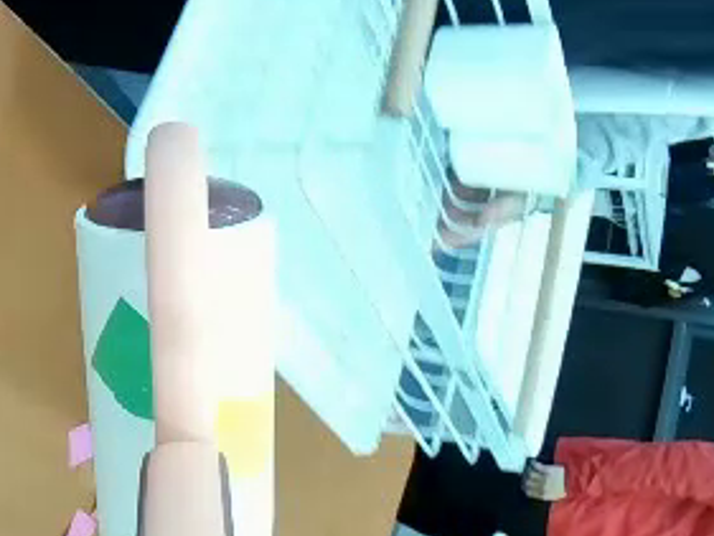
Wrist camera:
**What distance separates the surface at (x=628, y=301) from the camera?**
around 5.56 metres

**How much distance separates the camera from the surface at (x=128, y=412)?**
around 0.17 metres

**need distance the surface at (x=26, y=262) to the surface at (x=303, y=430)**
around 0.41 metres

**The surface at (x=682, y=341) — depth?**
around 5.25 metres

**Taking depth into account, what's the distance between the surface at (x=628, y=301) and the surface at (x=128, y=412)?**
around 5.66 metres

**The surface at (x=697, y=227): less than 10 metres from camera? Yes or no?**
yes

